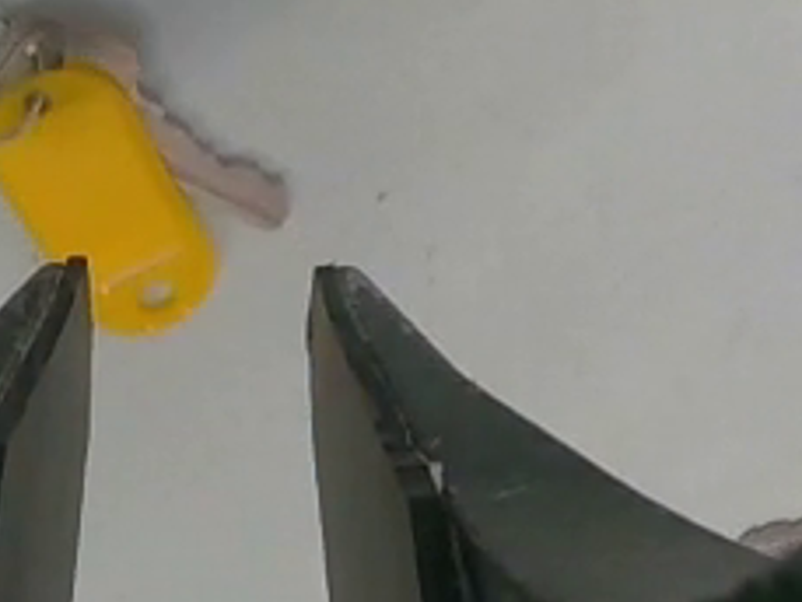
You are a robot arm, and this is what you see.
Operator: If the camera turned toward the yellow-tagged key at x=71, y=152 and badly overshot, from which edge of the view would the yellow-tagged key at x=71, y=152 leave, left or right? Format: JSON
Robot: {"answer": "right"}
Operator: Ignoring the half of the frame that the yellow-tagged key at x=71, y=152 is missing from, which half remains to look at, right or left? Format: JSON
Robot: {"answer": "left"}
